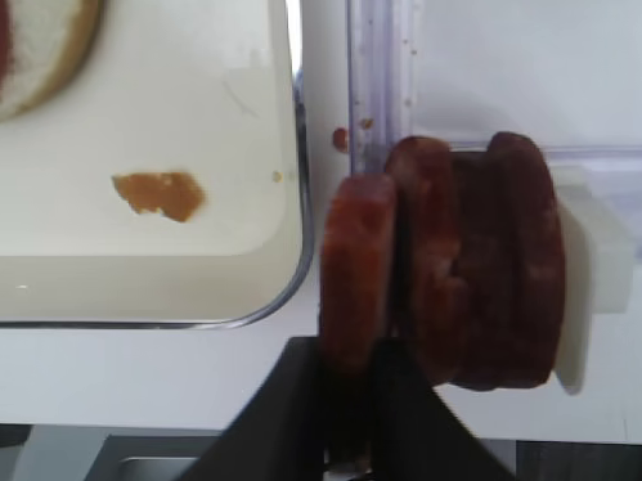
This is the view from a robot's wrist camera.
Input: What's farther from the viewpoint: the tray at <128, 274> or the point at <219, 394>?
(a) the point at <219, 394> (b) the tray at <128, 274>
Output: a
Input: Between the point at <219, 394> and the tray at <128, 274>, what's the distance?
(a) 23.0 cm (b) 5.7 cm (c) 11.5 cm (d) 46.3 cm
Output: b
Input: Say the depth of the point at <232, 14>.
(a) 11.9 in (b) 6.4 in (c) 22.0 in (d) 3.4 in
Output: b
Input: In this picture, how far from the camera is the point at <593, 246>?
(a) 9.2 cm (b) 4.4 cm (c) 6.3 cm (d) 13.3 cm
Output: d
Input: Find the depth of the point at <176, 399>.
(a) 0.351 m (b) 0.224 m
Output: b
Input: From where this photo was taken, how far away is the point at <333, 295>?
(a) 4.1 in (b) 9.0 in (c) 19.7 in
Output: a
